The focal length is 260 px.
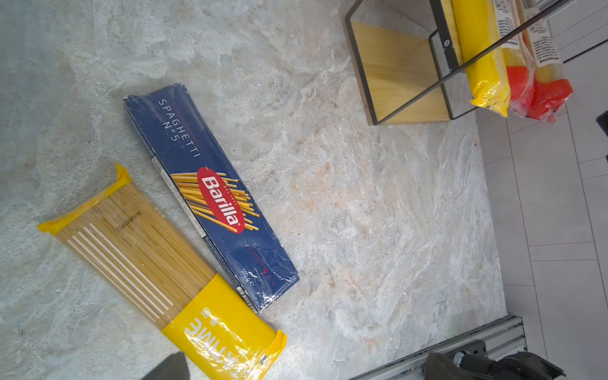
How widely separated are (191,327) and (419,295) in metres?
0.426

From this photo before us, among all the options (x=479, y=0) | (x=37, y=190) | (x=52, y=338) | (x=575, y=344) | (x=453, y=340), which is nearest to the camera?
(x=52, y=338)

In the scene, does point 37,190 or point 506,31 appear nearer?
point 37,190

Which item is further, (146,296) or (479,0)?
(479,0)

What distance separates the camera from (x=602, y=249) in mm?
566

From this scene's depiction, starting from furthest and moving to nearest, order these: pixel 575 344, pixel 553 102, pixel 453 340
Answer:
pixel 575 344 > pixel 453 340 > pixel 553 102

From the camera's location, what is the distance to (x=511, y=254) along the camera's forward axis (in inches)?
27.99

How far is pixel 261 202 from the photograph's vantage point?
373 millimetres

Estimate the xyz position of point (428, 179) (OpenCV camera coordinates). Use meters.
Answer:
(0.295, -0.020, 0.600)

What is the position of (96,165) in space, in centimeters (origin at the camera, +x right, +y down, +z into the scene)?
(-22.3, -2.3, 28.4)

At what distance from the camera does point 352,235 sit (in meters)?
0.444

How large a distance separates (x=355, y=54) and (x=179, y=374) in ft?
1.910

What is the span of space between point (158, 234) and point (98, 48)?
8.44 inches

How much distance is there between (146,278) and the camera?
10.23 inches

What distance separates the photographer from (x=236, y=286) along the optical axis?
305 millimetres

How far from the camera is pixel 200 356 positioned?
267 millimetres

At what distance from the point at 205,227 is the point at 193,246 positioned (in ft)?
0.087

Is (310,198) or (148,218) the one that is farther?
(310,198)

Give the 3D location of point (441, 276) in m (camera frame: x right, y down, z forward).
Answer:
(0.305, 0.182, 0.545)

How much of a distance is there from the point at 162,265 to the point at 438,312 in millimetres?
526

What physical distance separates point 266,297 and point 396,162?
38.8 centimetres

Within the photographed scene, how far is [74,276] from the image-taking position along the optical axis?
0.252m

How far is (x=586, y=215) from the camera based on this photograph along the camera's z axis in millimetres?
598
